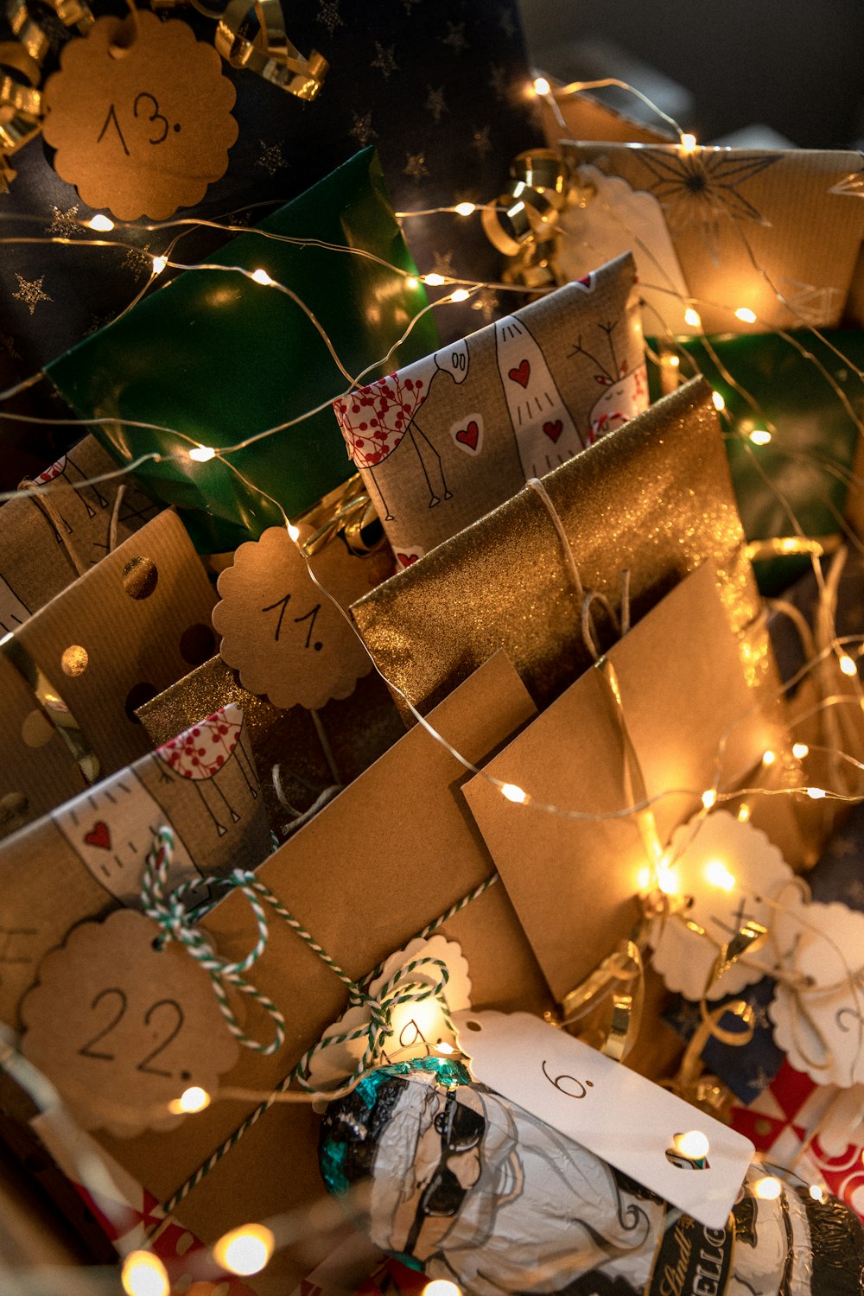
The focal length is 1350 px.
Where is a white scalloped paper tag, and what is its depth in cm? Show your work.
Pixel: (606, 1111)
Opposite edges: (459, 1018), (739, 1191)
Apparent size = √((739 − 459)² + (1191 − 1018)²) = 329 px
Physical size ≈ 9.0 cm
Depth = focal length × physical size / apparent size = 1350 × 9.0 / 329 = 36.9 cm
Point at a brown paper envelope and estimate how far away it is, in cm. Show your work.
Pixel: (359, 924)
Opposite edges: (188, 1225), (514, 676)
Apparent size = √((514 − 188)² + (1225 − 676)²) = 638 px
Physical size ≈ 17.0 cm
Depth = focal length × physical size / apparent size = 1350 × 17.0 / 638 = 36.0 cm
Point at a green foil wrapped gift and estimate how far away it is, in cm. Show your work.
Pixel: (257, 359)
Opposite edges: (140, 479), (393, 215)
Apparent size = √((393 − 140)² + (479 − 215)²) = 366 px
Physical size ≈ 10.7 cm
Depth = focal length × physical size / apparent size = 1350 × 10.7 / 366 = 39.5 cm
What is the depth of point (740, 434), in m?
0.48
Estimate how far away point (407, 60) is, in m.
0.42
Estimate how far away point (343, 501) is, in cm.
41.8
